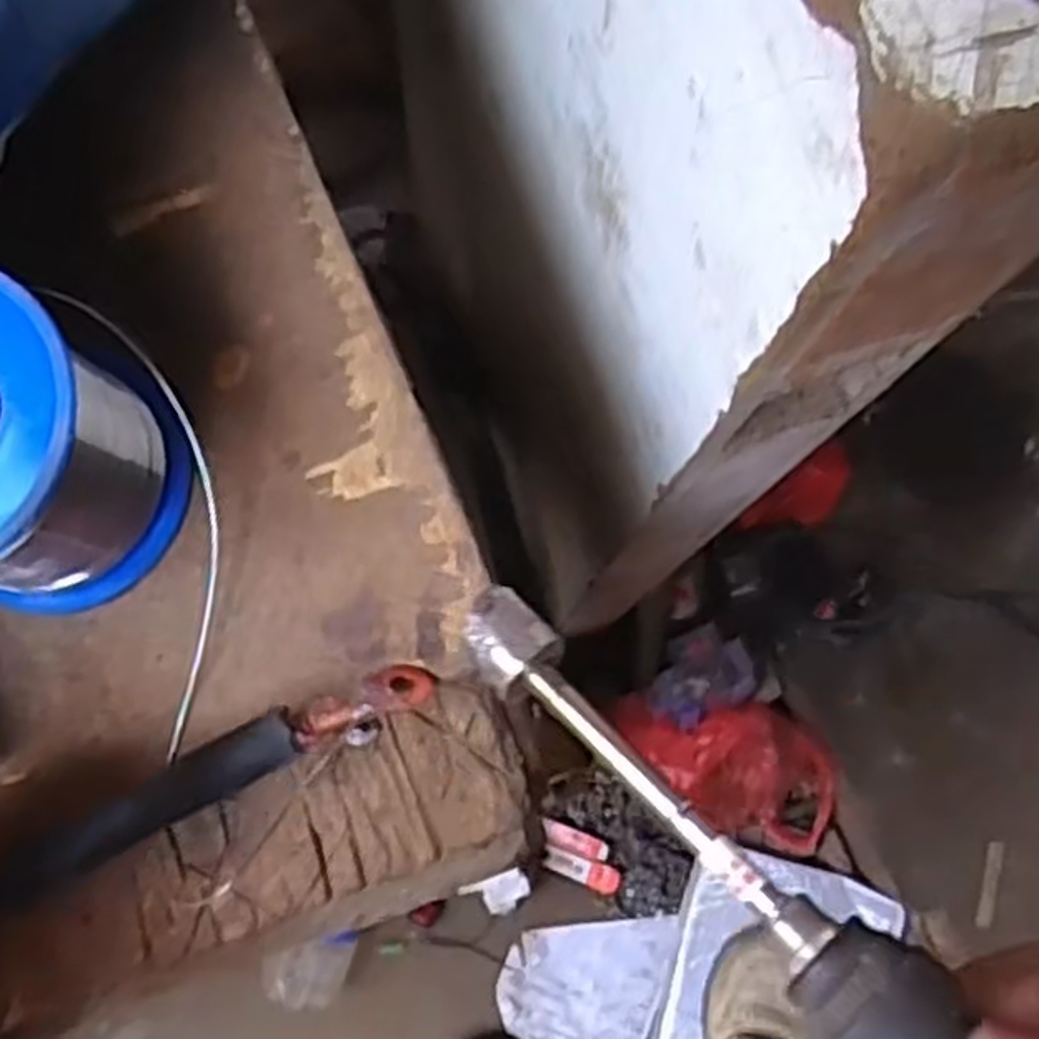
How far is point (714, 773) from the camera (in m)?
0.982
